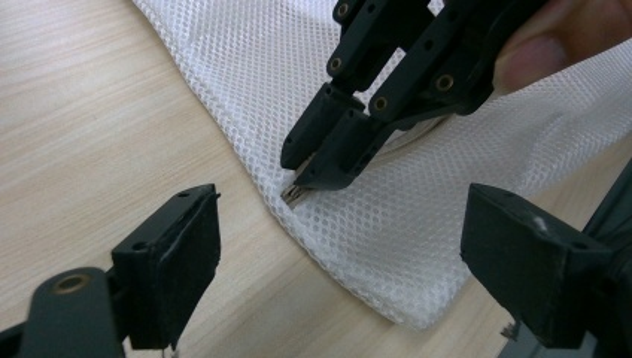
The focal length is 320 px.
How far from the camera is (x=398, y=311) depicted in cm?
12.8

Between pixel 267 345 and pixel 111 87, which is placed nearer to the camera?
pixel 267 345

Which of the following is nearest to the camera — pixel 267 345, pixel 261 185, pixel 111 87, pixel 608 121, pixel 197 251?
pixel 197 251

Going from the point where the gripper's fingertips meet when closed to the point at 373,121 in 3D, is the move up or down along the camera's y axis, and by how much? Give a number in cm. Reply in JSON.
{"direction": "up", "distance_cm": 2.9}

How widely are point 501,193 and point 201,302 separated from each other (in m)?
0.112

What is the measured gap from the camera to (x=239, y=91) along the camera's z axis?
0.189 metres

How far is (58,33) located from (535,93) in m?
0.307

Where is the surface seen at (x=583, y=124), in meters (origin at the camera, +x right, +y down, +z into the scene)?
(0.165, -0.034, 0.198)

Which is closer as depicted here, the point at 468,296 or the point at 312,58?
the point at 468,296

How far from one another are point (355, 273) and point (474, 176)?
0.087 metres

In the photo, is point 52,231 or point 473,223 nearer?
point 473,223

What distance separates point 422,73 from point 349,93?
0.041 metres

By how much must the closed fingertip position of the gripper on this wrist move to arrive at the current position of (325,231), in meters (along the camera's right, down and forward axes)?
(-0.005, 0.016, 0.032)

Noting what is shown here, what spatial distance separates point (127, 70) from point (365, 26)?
148 millimetres

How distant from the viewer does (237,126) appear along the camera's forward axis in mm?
175

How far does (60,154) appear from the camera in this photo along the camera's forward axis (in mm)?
155

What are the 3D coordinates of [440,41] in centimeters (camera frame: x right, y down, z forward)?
(3.8, -4.3, 9.9)

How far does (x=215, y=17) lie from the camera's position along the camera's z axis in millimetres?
214

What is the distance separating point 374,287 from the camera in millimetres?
133

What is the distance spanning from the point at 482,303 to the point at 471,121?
105mm

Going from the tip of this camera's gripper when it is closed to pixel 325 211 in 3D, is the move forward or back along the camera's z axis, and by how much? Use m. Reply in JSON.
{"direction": "forward", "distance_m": 0.038}

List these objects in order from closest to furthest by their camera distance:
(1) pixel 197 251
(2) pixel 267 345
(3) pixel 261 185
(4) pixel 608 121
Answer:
(1) pixel 197 251
(2) pixel 267 345
(3) pixel 261 185
(4) pixel 608 121

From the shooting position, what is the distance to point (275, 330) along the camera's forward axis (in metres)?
0.124

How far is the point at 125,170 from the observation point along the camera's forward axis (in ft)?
0.506

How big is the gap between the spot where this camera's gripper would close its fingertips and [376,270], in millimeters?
43

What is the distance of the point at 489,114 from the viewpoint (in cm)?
19.7

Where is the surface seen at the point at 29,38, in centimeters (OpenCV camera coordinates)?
(-17.5, -8.6, 19.6)
